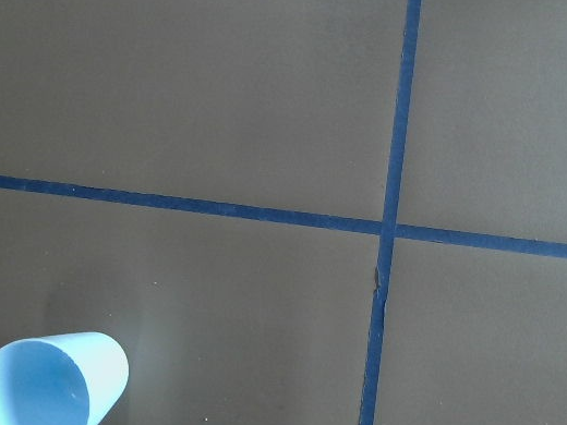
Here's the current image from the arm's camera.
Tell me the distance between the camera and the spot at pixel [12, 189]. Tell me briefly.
40 cm from the camera.

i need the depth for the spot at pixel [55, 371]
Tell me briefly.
About 38 cm.

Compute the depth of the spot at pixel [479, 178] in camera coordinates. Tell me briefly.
37 cm or so.

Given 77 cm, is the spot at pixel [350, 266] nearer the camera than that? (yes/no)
yes

